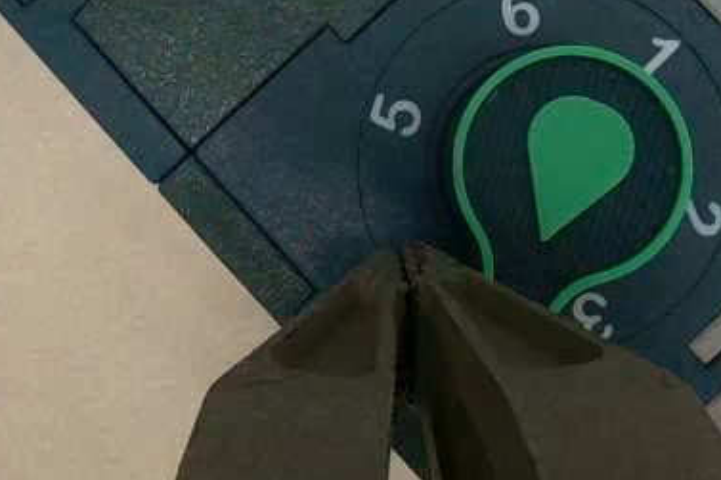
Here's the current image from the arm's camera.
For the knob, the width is 4.1 centimeters.
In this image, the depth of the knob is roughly 13.7 centimeters.
